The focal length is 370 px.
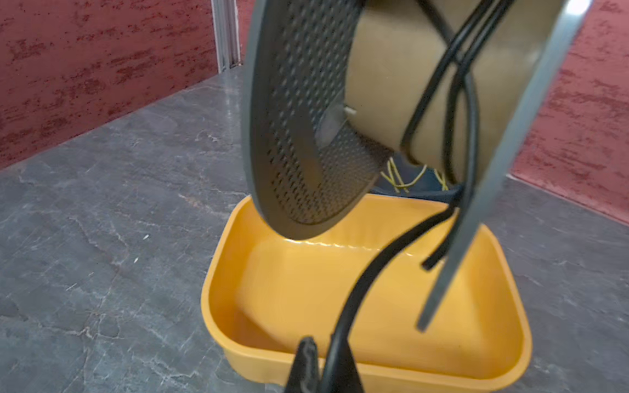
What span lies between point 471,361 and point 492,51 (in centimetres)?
28.3

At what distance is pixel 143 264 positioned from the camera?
0.388 metres

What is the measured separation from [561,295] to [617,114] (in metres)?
0.215

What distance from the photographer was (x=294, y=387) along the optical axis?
0.081 metres

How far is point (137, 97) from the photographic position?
25.81 inches

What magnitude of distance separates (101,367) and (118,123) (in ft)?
1.206

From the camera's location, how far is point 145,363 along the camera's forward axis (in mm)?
321

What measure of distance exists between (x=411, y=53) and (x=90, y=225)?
41.6cm

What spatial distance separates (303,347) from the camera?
9.3cm

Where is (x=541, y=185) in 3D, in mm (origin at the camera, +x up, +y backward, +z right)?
(17, -525, 322)

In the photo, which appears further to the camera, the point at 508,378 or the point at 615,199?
the point at 615,199

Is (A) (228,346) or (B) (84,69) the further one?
(B) (84,69)

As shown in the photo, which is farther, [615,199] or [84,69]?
[84,69]

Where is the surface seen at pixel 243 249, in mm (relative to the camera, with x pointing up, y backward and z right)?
(-47, -373, -70)

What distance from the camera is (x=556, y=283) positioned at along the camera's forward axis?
39.2cm

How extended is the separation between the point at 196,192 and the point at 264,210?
360 mm

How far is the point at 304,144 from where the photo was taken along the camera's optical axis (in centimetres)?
13.5

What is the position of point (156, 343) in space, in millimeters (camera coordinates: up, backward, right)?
(-115, -332, -134)

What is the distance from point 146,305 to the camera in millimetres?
356

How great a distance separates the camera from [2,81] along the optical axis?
1.594 ft

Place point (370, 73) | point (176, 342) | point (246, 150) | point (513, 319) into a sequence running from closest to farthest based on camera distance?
point (246, 150) < point (370, 73) < point (513, 319) < point (176, 342)

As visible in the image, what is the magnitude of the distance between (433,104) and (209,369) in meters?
0.280

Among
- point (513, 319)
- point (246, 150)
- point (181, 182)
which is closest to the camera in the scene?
point (246, 150)
